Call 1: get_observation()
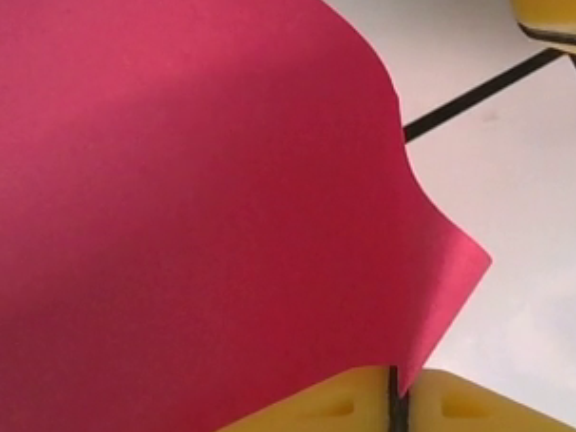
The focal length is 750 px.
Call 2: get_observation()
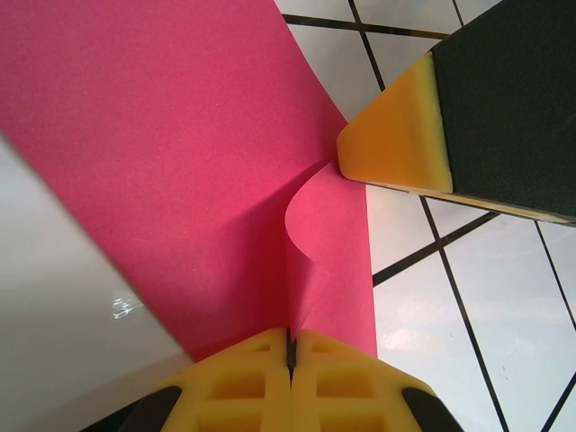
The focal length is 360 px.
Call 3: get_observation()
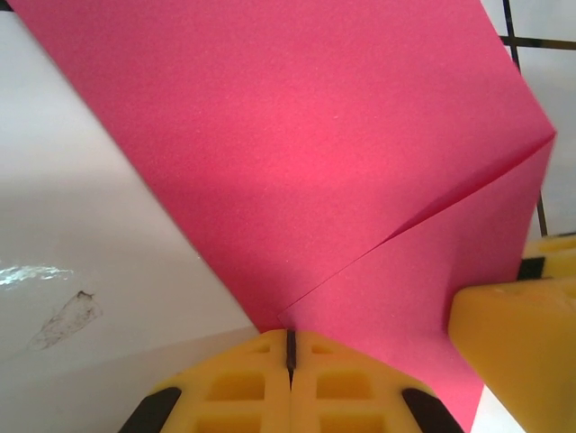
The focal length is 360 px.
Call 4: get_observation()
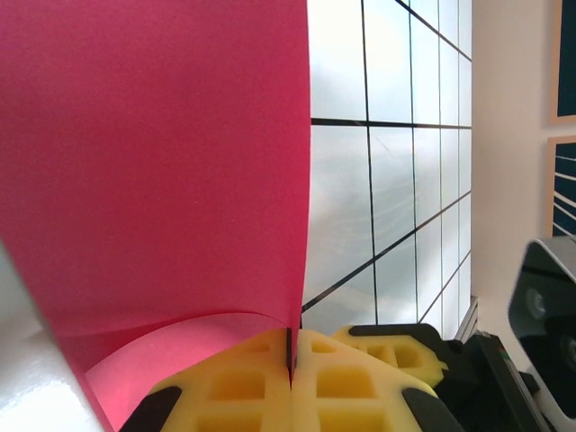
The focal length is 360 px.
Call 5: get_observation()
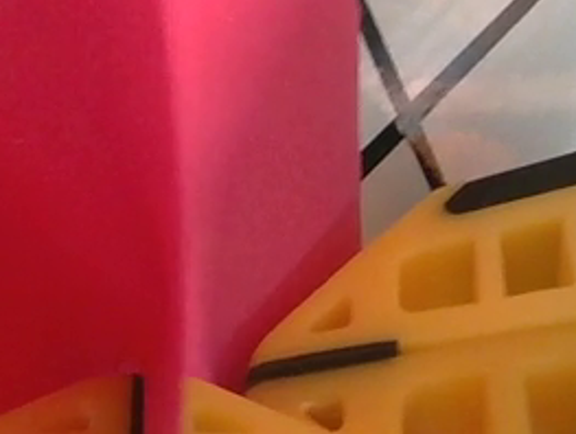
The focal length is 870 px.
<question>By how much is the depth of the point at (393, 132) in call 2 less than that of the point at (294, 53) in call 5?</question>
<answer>3.1 centimetres</answer>
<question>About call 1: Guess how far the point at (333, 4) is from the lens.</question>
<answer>about 17.9 centimetres</answer>
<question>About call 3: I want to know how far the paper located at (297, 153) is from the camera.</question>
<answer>about 9.7 centimetres</answer>
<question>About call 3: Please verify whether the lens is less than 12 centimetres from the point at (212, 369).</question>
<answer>yep</answer>
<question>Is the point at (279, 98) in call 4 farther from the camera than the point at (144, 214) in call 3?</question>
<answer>yep</answer>
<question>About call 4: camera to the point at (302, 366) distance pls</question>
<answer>about 7.1 centimetres</answer>
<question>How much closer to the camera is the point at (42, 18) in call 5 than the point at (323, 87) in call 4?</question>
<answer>10.6 centimetres</answer>
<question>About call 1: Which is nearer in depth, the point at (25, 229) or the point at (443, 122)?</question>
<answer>the point at (25, 229)</answer>
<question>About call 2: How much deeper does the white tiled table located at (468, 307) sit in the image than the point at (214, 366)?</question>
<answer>about 8.1 centimetres</answer>
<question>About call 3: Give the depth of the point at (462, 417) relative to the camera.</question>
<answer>about 11.6 centimetres</answer>
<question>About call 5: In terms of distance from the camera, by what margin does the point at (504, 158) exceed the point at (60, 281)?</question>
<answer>about 6.2 centimetres</answer>
